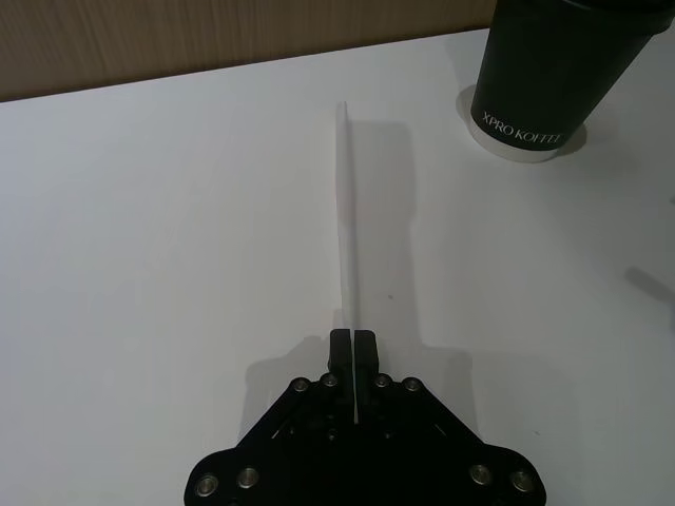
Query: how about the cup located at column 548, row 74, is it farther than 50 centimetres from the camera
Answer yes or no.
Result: No
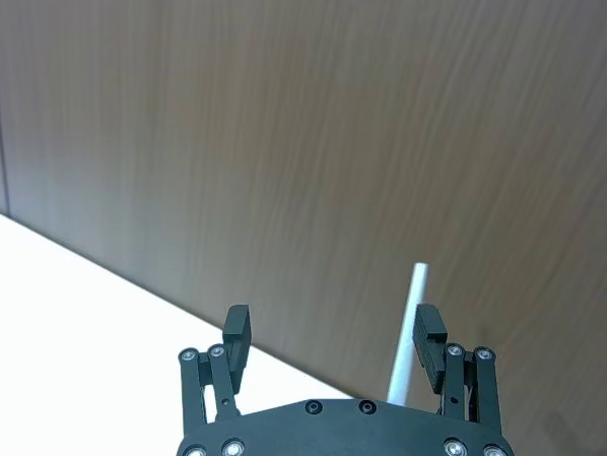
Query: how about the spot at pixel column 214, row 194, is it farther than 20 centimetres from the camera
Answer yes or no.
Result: Yes
